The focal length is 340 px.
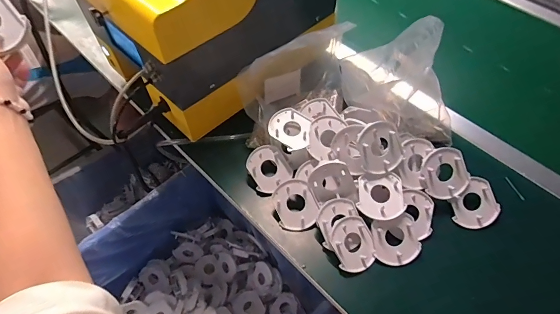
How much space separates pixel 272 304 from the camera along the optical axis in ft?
2.450

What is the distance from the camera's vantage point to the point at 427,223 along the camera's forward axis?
47.1 cm

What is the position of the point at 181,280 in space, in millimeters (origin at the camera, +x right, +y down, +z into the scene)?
(-221, 279, 766)

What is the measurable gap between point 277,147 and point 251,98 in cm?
8.8

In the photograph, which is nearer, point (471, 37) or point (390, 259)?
point (390, 259)

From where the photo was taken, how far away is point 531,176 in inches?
21.21

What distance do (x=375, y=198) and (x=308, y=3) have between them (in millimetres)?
336

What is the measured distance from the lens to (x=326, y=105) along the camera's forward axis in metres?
0.526

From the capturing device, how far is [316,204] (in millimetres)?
475

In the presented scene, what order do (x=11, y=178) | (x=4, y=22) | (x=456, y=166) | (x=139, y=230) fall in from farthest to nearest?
(x=139, y=230), (x=456, y=166), (x=4, y=22), (x=11, y=178)

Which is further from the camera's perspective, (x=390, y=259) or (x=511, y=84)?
(x=511, y=84)

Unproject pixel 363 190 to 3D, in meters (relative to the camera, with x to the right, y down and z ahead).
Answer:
(0.113, 0.046, 0.462)

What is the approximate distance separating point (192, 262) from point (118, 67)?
0.456 m

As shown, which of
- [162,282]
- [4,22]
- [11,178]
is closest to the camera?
[11,178]

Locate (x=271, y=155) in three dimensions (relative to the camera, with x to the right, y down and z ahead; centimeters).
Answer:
(-1.3, -0.1, 51.6)

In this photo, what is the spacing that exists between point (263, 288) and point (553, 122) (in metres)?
1.010

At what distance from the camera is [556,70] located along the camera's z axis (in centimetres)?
92.6

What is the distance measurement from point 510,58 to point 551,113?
21.7cm

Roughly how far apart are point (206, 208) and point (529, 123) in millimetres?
1083

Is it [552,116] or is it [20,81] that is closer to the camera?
[20,81]

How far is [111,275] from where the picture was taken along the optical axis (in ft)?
2.320

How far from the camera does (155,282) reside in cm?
77.5

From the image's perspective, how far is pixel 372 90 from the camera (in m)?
0.535
